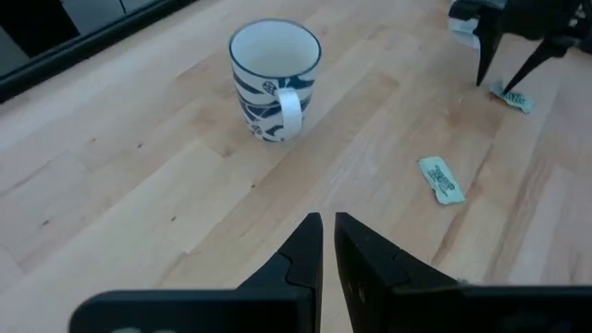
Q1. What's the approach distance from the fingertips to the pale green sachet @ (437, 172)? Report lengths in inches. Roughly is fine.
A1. 9 in.

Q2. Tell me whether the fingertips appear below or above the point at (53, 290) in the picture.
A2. Above.

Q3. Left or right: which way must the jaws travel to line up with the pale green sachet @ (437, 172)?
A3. Right.

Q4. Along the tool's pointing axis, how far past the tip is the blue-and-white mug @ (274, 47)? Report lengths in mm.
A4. 237 mm.

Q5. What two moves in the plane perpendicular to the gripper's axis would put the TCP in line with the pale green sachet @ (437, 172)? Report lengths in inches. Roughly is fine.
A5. 6 in to the right and 3 in down.

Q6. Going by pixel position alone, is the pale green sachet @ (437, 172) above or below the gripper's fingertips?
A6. Above.

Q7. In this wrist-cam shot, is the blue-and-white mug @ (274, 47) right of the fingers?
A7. No.

